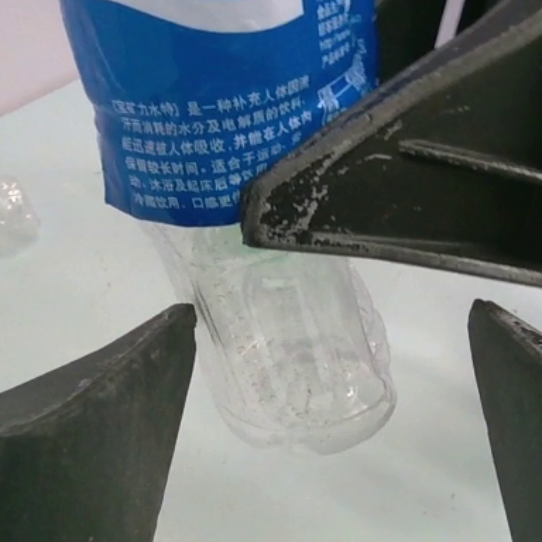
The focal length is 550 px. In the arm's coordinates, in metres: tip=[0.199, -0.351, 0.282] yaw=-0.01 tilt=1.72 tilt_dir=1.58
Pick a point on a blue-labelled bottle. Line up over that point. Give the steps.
Blue-labelled bottle: at (218, 24)
Where the gripper would land: (331, 316)
Gap right in the image: about -0.025 m
Gap up in the image: about -0.004 m
Image right, in the arm's axes = (cos(yaw), sin(yaw)) = (cos(-0.01), sin(-0.01)) = (1.000, -0.010)
Image up, in the arm's axes = (-sin(yaw), cos(yaw)) = (0.010, 1.000)
Move = gap right * image right + gap up * image up = -0.025 * (1.000, -0.010) + (-0.004) * (0.010, 1.000) = (-0.025, -0.004) m
Target = tip + move = (0.199, -0.351) + (-0.025, -0.004) = (0.174, -0.355) m
Distance to move = sqrt((-0.025)^2 + (-0.004)^2) = 0.025 m
Lined up already (within 0.02 m)? 0.025 >= 0.02, so no
